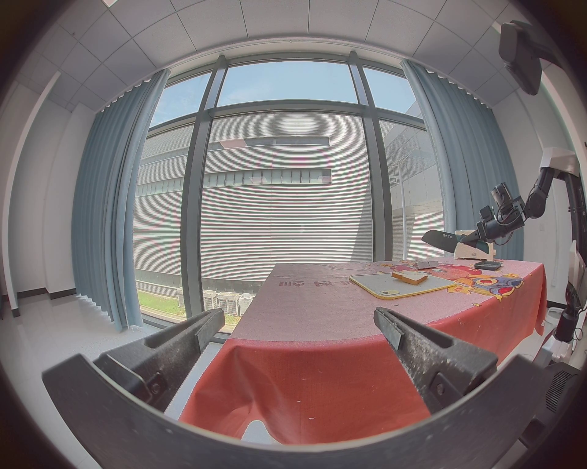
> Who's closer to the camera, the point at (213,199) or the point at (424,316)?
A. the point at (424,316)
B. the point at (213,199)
A
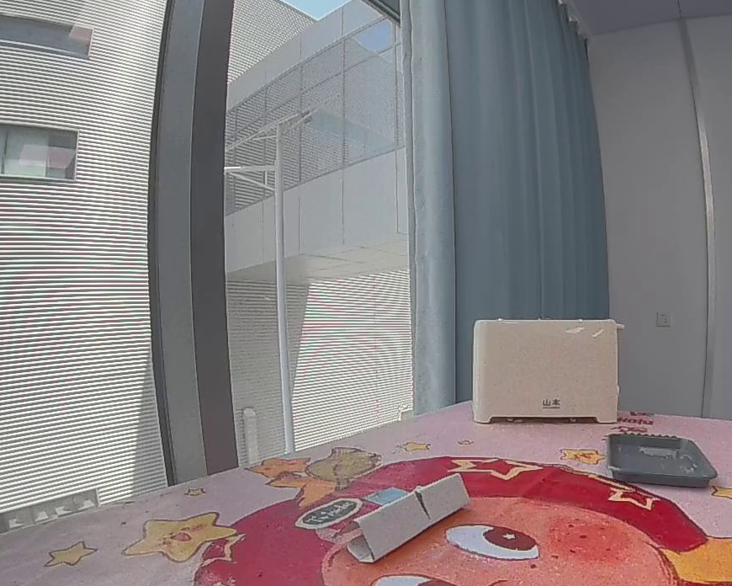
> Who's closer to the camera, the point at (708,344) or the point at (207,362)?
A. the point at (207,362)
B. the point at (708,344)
A
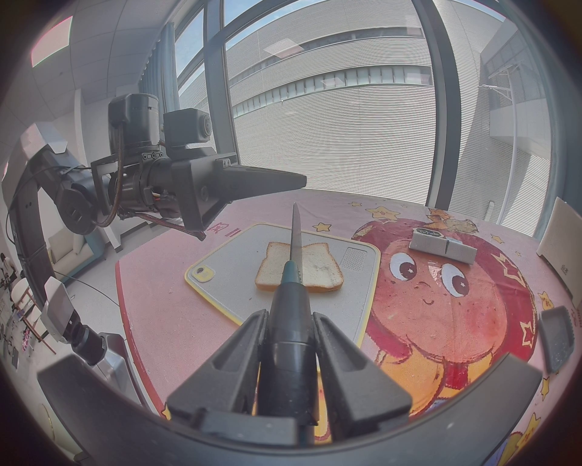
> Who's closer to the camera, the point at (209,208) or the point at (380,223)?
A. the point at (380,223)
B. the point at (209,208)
B
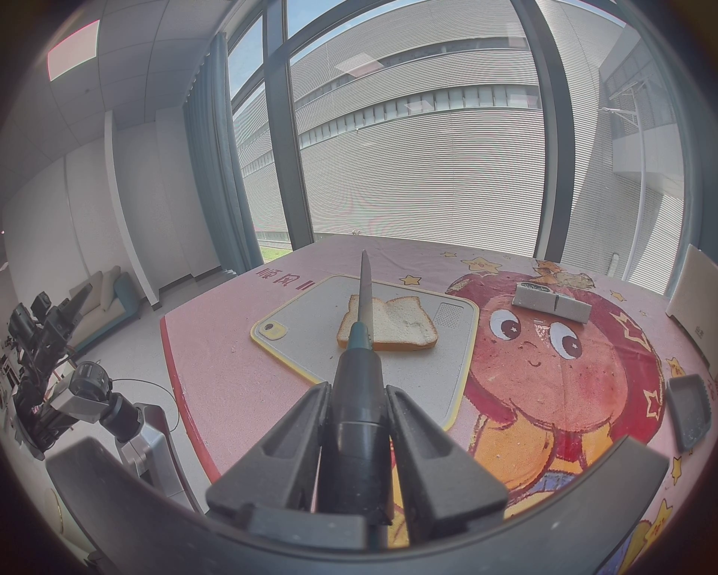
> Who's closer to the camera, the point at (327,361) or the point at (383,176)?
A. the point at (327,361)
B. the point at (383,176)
A
